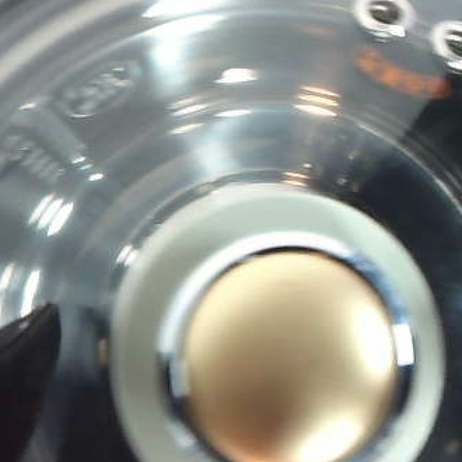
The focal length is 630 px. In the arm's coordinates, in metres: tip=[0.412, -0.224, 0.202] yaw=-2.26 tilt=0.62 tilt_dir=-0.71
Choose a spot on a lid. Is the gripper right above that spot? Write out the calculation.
Lid: at (223, 122)
Going straight down, the gripper lands at: (280, 345)
Error right in the picture ≈ -0.017 m
Error up in the picture ≈ 0.078 m
Picture right, in the arm's axes = (cos(yaw), sin(yaw)) = (cos(-2.26), sin(-2.26)) = (-0.636, -0.772)
Picture up, in the arm's axes = (-sin(yaw), cos(yaw)) = (0.772, -0.636)
Move = error right × picture right + error up × picture up = -0.017 × (-0.636, -0.772) + 0.078 × (0.772, -0.636) = (0.071, -0.036) m
Goal = tip + move = (0.412, -0.224) + (0.071, -0.036) = (0.483, -0.260) m
Length of the move = √(0.071² + (-0.036)²) = 0.080 m
Lined up (within 0.02 m)? 0.080 ≥ 0.02, so no
